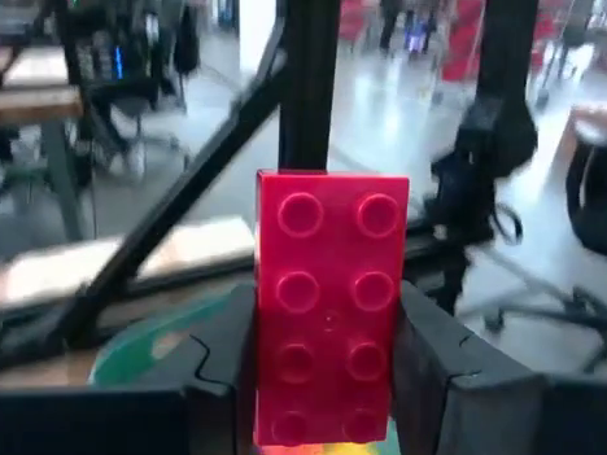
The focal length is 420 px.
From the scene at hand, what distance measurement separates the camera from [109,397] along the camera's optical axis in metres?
0.034

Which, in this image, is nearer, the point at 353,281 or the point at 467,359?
the point at 467,359

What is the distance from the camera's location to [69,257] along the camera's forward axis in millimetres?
480

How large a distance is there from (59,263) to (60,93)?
35.59 inches

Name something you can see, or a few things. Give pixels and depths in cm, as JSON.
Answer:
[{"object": "long red block", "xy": [331, 307], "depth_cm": 9.2}]

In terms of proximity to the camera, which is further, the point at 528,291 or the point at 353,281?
the point at 528,291

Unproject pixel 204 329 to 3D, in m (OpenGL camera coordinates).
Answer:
(-0.018, -0.019, -0.076)

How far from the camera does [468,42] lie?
3.798 m

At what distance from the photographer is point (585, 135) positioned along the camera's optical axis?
1.210m

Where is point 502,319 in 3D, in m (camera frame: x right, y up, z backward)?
(0.715, -0.333, -1.558)

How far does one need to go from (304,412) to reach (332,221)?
1.74 inches

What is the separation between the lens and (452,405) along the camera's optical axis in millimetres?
65

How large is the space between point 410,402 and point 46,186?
2.517 m

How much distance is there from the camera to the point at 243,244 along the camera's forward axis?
0.529m

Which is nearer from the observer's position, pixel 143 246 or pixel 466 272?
pixel 143 246

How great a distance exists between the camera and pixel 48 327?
0.341m

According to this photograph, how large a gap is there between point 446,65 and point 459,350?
4.268 m

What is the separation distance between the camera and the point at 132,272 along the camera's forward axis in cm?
34.2
